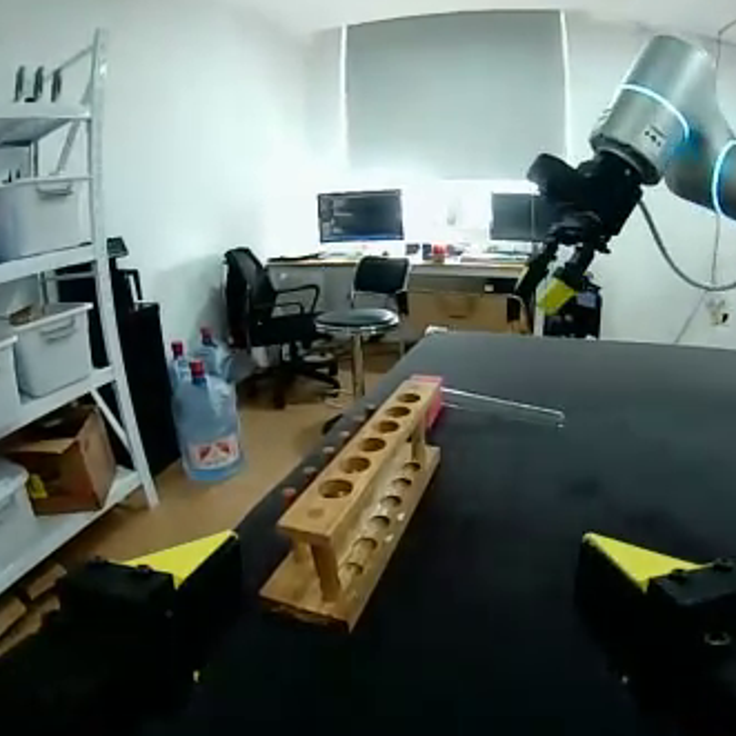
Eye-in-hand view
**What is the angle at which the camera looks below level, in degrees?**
18°

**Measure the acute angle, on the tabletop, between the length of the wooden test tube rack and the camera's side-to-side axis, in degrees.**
62°

